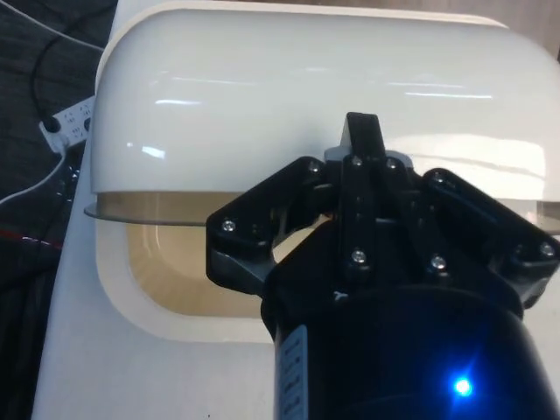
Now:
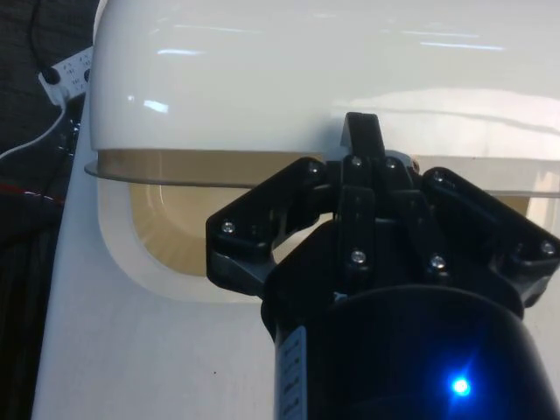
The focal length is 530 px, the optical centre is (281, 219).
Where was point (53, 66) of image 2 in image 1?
[54, 116]
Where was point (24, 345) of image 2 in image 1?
[16, 392]
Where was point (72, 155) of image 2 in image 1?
[70, 200]
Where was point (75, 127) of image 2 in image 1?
[74, 174]
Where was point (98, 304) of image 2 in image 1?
[93, 347]
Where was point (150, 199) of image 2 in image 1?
[146, 240]
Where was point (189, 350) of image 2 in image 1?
[183, 392]
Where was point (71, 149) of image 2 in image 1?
[69, 195]
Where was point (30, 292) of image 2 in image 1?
[24, 338]
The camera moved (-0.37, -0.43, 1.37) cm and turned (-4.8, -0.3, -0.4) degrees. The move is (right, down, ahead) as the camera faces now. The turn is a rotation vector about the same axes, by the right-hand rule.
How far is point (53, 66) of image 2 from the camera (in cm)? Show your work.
In image 1: (54, 116)
Lens distortion: small
Corrected for the turn = (54, 116) rotated by (4.8, 0.3, 0.4) degrees = (54, 68)
Disparity in y = 68 - 66 = 2 px, too small to triangulate
Depth by eye ≈ 124.1 cm
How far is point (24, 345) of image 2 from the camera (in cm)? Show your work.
In image 1: (16, 392)
Lens distortion: small
Corrected for the turn = (16, 392) rotated by (4.8, 0.3, 0.4) degrees = (25, 342)
Disparity in y = 342 - 345 = -3 px, too small to triangulate
Depth by eye ≈ 131.2 cm
